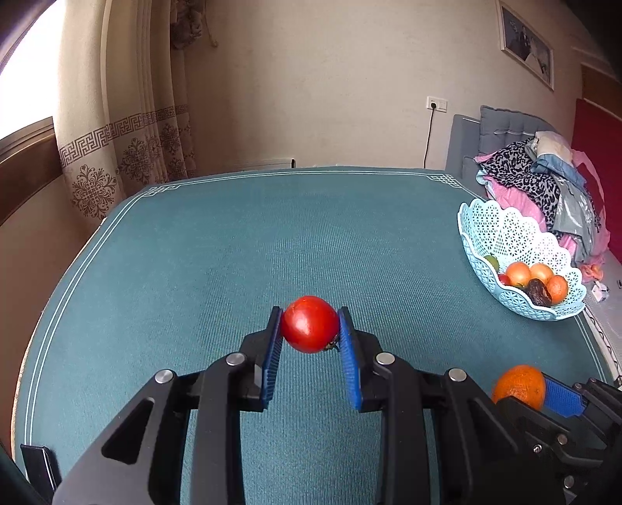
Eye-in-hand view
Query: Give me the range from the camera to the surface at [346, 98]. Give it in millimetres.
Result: approx. 1173 millimetres
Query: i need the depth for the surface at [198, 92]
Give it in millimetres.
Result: approx. 1002 millimetres
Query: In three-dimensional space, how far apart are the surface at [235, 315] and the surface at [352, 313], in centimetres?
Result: approx. 10.7 centimetres
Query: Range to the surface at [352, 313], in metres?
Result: approx. 0.213 metres
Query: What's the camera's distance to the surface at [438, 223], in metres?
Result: approx. 0.336 metres
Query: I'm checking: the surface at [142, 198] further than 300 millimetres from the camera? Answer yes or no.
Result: yes
